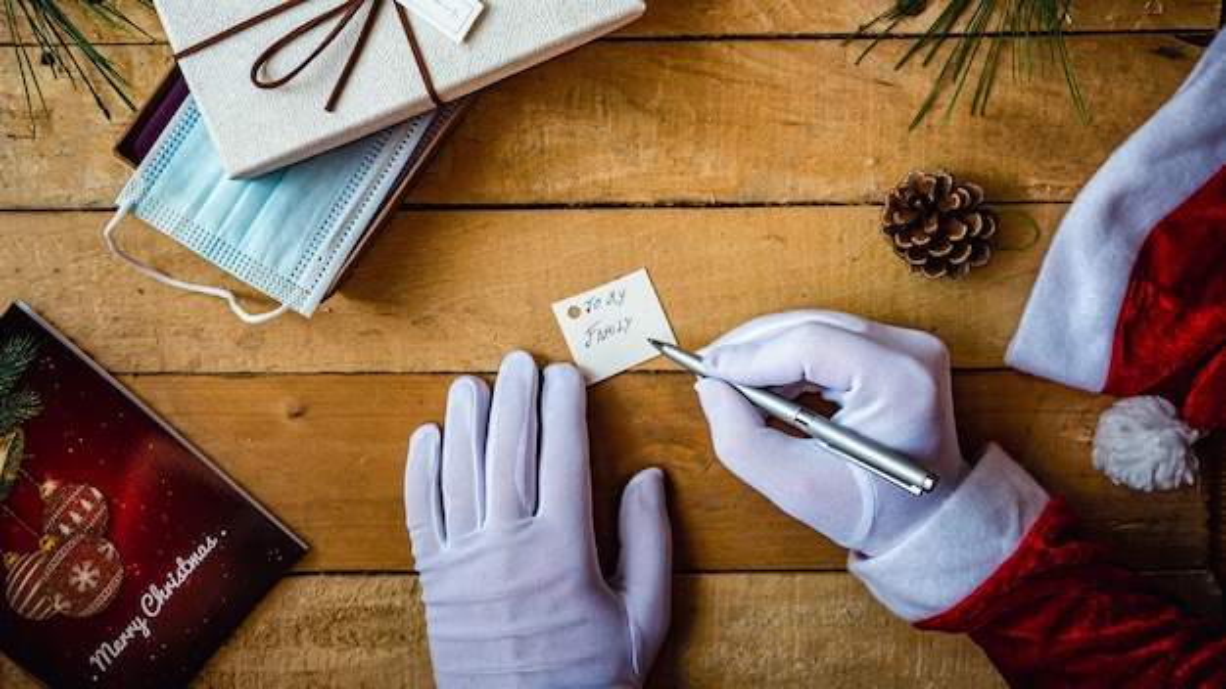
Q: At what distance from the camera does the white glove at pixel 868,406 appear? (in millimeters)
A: 546 millimeters
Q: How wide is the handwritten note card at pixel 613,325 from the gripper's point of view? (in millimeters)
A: 46 millimeters
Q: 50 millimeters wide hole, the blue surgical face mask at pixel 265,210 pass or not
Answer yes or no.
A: No
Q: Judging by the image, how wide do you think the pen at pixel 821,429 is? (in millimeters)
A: 10 millimeters
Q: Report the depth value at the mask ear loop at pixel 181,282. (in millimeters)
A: 584 millimeters
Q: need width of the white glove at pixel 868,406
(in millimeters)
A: 122 millimeters
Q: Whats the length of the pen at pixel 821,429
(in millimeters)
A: 132 millimeters
